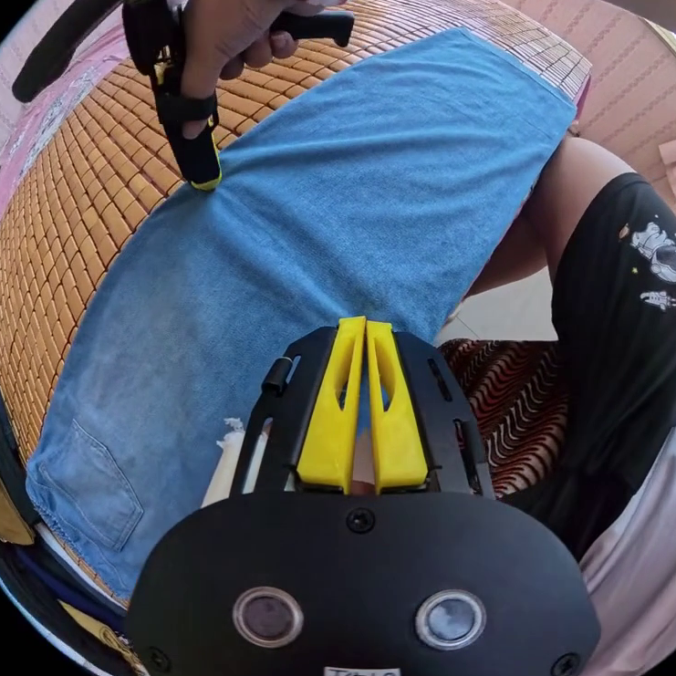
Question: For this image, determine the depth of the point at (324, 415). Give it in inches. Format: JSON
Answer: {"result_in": 3.1}

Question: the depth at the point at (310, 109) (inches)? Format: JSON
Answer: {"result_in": 8.5}

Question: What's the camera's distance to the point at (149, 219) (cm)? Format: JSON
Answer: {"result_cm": 21.3}

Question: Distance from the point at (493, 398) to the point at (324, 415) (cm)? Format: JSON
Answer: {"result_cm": 40.6}

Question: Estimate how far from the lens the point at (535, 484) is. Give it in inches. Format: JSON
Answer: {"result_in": 8.3}

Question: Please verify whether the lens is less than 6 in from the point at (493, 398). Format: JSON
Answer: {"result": false}

